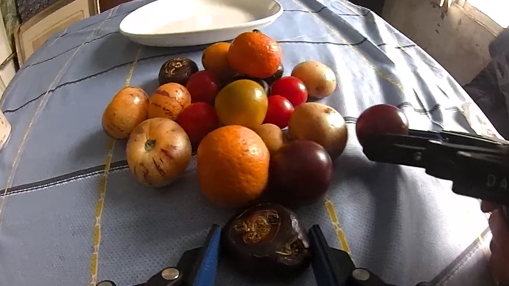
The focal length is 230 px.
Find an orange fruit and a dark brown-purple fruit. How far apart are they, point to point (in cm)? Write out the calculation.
Orange fruit: pixel (232, 156), depth ≈ 11.3 cm
Dark brown-purple fruit: pixel (300, 174), depth ≈ 12.4 cm
Gap across the image ≈ 3.7 cm
Depth gap = 12.4 - 11.3 = 1.1 cm
Total distance = √(gap across the image² + depth gap²) = √(3.7² + 1.1²) = 3.9 cm
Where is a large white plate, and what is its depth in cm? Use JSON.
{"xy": [216, 15], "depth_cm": 31.9}
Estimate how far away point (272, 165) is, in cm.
12.9
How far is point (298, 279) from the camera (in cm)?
11.4
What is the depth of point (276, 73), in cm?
20.6
